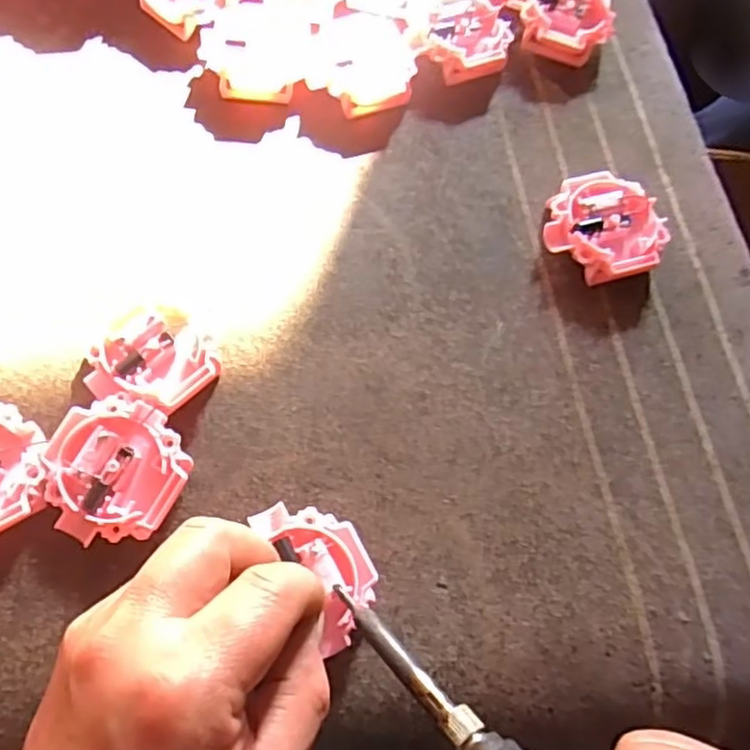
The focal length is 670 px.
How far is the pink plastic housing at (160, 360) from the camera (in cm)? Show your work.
Edges: (85, 361), (220, 361)
Actual size ≈ 5.6 cm
Size in pixels = 220 - 85 = 135 px
Depth = focal length * actual size / size in pixels = 670 * 5.6 / 135 = 27.8 cm
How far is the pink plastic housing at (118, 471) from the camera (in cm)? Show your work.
Edges: (116, 396), (116, 543)
Actual size ≈ 5.7 cm
Size in pixels = 543 - 396 = 147 px
Depth = focal length * actual size / size in pixels = 670 * 5.7 / 147 = 26.0 cm
